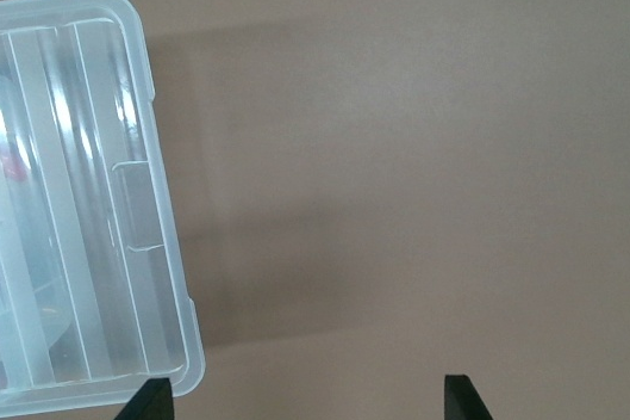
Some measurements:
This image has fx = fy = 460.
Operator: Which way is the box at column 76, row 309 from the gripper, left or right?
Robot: left
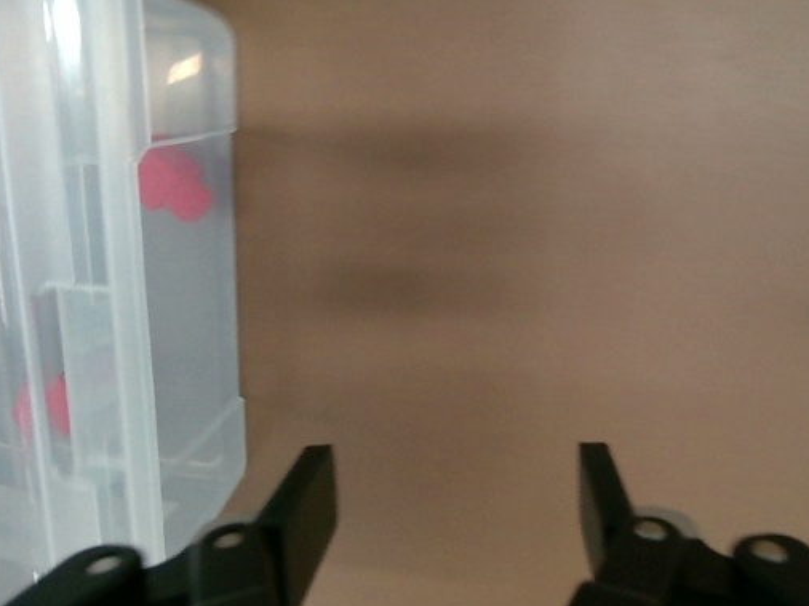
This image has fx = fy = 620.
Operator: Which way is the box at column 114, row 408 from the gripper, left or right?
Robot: left
